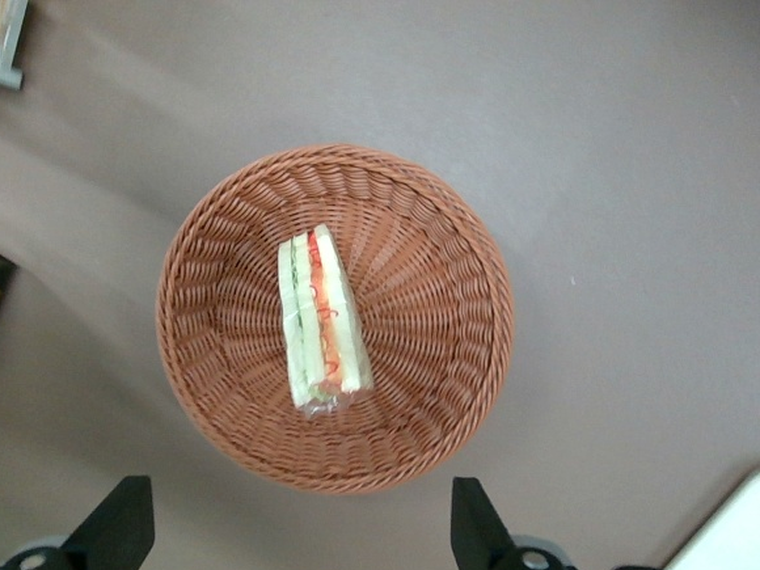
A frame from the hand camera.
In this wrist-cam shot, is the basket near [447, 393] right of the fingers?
yes

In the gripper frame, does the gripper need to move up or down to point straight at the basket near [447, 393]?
down

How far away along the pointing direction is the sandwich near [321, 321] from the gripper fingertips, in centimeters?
roughly 21.4 cm

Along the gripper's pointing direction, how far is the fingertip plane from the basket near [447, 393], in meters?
roughly 0.280 m

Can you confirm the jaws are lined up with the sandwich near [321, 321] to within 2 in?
yes

